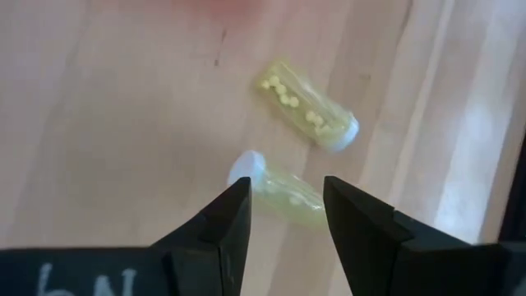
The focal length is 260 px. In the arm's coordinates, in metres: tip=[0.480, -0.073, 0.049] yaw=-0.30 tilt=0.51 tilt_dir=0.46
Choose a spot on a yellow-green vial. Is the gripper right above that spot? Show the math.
Yellow-green vial: at (322, 119)
Going straight down, the gripper lands at: (251, 179)
Gap right in the picture ≈ 0.041 m
Gap up in the picture ≈ 0.035 m
Picture right, in the arm's axes = (cos(yaw), sin(yaw)) = (cos(-0.30), sin(-0.30)) = (0.955, -0.296)
Picture up, in the arm's axes = (-sin(yaw), cos(yaw)) = (0.296, 0.955)
Move = gap right × picture right + gap up × picture up = 0.041 × (0.955, -0.296) + 0.035 × (0.296, 0.955) = (0.050, 0.021) m
Goal = tip + move = (0.480, -0.073) + (0.050, 0.021) = (0.530, -0.052) m
Length of the move = √(0.050² + 0.021²) = 0.054 m
Lined up (within 0.02 m)? 0.054 ≥ 0.02, so no
